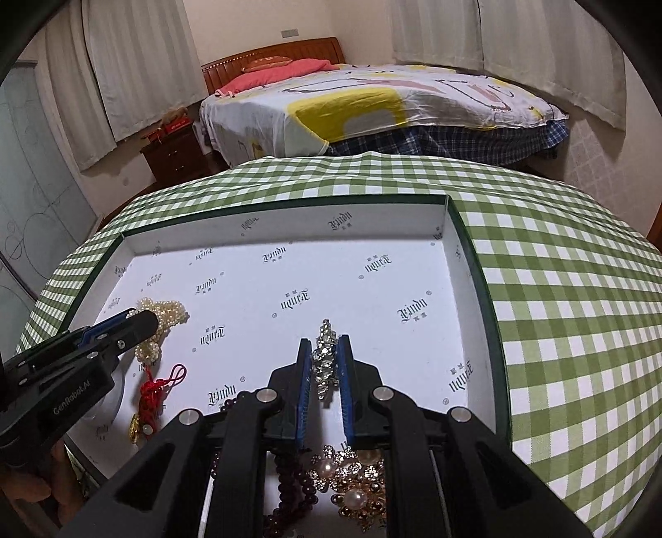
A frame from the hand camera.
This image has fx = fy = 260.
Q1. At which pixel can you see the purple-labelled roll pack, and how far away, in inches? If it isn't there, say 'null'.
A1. null

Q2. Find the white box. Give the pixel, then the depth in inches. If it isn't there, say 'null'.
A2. (476,331), 4 inches

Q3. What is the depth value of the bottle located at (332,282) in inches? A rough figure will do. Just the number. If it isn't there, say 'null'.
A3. null

